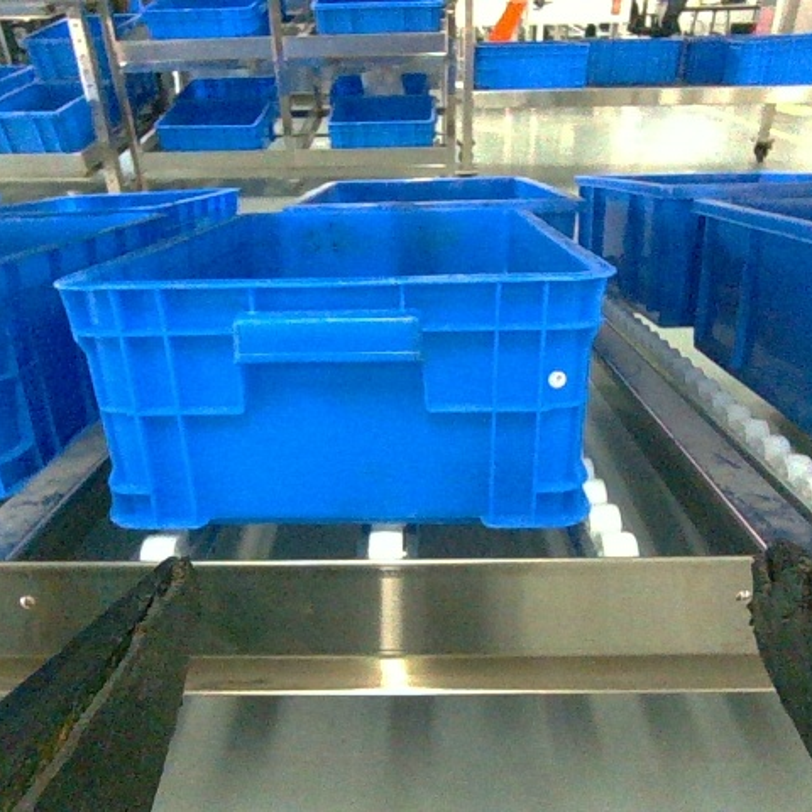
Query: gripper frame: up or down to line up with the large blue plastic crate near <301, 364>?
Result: down
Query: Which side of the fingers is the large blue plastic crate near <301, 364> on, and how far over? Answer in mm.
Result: left: 72mm
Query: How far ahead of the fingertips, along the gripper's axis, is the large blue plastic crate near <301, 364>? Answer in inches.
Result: 10.8in
